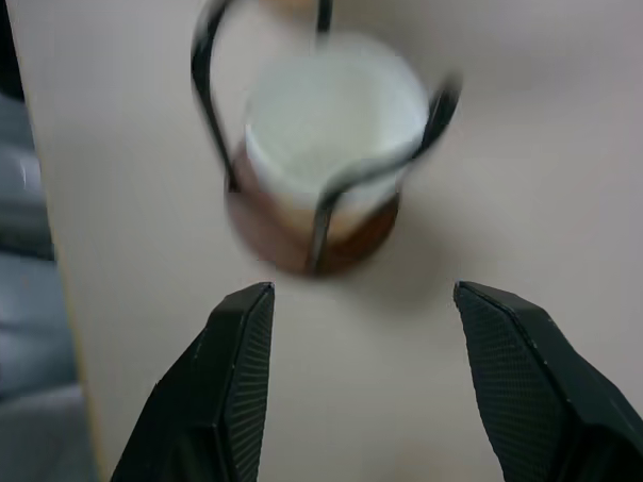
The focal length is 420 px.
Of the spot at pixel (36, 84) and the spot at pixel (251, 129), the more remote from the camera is the spot at pixel (36, 84).
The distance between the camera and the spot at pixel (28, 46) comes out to eleven inches.
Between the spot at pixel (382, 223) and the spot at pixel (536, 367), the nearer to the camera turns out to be the spot at pixel (536, 367).
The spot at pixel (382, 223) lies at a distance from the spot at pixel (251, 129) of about five inches.
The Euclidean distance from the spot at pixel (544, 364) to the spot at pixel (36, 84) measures thirteen inches.
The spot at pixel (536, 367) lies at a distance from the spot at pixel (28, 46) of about fourteen inches.
